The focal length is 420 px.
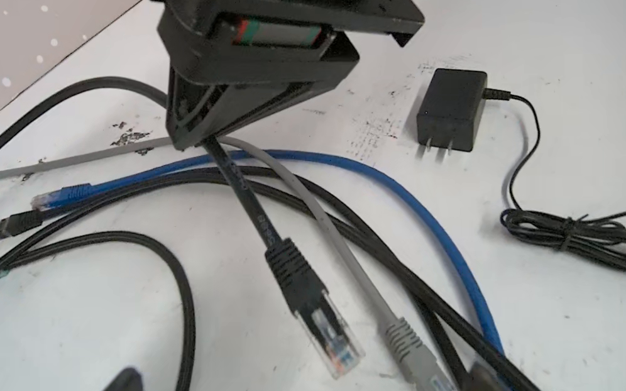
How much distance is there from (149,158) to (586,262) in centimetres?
30.0

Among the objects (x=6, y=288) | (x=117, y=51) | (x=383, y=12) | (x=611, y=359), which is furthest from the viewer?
(x=117, y=51)

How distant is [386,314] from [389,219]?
61mm

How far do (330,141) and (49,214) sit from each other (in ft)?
0.705

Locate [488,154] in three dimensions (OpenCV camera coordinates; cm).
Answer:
(10.9, -2.5, 26.8)

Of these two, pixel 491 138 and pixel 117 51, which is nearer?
pixel 491 138

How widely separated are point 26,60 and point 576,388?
24.24 inches

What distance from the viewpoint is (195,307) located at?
9.58 inches

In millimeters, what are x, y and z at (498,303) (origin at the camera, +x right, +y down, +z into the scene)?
(87, 46, 210)

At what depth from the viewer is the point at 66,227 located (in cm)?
30.7

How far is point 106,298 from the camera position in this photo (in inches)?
10.23

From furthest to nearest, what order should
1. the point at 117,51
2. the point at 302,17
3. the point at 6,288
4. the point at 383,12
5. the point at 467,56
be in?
the point at 117,51, the point at 467,56, the point at 6,288, the point at 383,12, the point at 302,17

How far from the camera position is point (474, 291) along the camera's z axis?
20.6 centimetres

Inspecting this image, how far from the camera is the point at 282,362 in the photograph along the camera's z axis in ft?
0.701

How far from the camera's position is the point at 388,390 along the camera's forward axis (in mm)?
196

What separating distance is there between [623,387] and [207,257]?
208mm

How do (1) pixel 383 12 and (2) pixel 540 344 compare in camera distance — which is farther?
(2) pixel 540 344

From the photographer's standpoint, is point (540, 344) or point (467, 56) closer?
point (540, 344)

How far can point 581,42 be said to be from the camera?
0.317 meters

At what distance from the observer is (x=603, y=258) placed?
0.206 m

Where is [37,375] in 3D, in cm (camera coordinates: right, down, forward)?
(-15.0, 9.0, 23.7)

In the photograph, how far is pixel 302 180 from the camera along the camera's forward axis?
11.05 inches

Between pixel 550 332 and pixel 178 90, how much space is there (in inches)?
7.44
